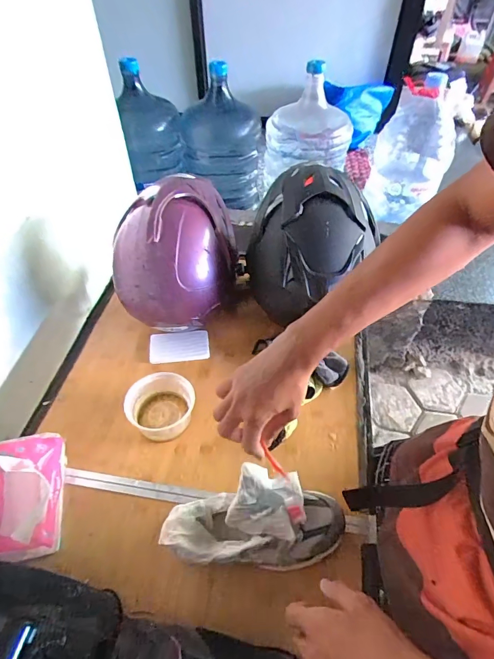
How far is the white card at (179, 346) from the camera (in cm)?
80.4
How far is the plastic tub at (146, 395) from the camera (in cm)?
67.6
